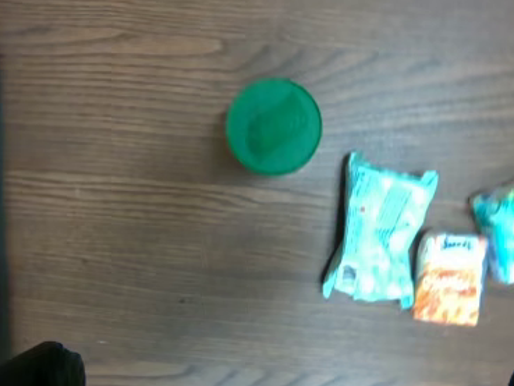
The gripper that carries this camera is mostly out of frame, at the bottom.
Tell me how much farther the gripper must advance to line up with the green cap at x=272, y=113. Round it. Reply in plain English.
The approach depth from the fingertips to the green cap at x=272, y=113 is about 23 cm.

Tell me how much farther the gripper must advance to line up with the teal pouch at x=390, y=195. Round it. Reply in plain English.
The approach depth from the fingertips to the teal pouch at x=390, y=195 is about 26 cm.

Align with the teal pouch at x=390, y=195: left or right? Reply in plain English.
The teal pouch at x=390, y=195 lies to the gripper's right.

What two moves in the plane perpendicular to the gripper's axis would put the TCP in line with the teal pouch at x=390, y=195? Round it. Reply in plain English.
The sideways and vertical offset from the gripper's axis to the teal pouch at x=390, y=195 is 8 cm right and 8 cm down.

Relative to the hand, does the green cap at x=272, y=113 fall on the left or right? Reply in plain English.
The green cap at x=272, y=113 is positioned to the gripper's left.

